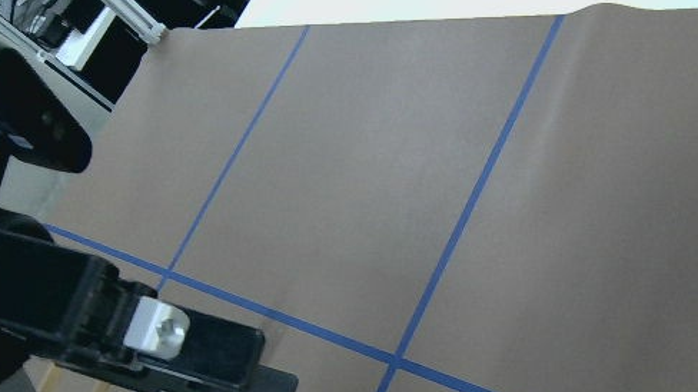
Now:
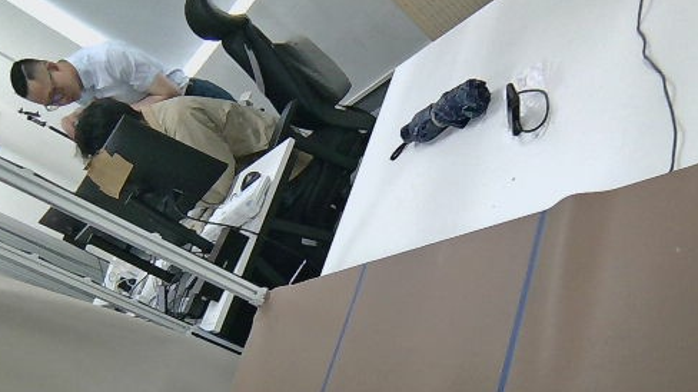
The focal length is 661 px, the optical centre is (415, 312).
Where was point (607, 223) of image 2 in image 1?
[640, 45]
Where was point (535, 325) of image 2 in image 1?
[528, 140]
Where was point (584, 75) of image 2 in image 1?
out of view
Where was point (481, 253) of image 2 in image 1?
[470, 46]
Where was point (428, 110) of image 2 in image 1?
out of view
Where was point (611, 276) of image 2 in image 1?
[634, 105]
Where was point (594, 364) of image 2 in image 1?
[594, 196]
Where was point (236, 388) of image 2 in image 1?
[108, 137]
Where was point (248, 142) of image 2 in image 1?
out of view
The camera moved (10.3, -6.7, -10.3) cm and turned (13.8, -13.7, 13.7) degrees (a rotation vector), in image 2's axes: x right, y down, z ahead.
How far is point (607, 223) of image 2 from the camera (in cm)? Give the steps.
Same point in image 1: (640, 45)
Lens distortion: small
With the camera's turn undone = (640, 45) rotated by (-13.8, 13.7, -13.7) degrees = (752, 134)
Parallax in x = 752 − 607 = 145 px
Pixels from centre = 752 − 415 = 337 px
Depth = (focal length × move right − pixels from centre × move ahead) / parallax = (661 × 10.3 − 337 × (-10.3)) / 145 = (6808.3 − (-3471.1)) / 145 = 10279.4 / 145 = 70.9 cm
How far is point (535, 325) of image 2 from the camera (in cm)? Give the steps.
Same point in image 1: (528, 140)
Lens distortion: small
With the camera's turn undone = (528, 140) rotated by (-13.8, 13.7, -13.7) degrees = (665, 255)
Parallax in x = 665 − 535 = 130 px
Pixels from centre = 665 − 415 = 250 px
Depth = (focal length × move right − pixels from centre × move ahead) / parallax = (661 × 10.3 − 250 × (-10.3)) / 130 = (6808.3 − (-2575)) / 130 = 9383.3 / 130 = 72.2 cm
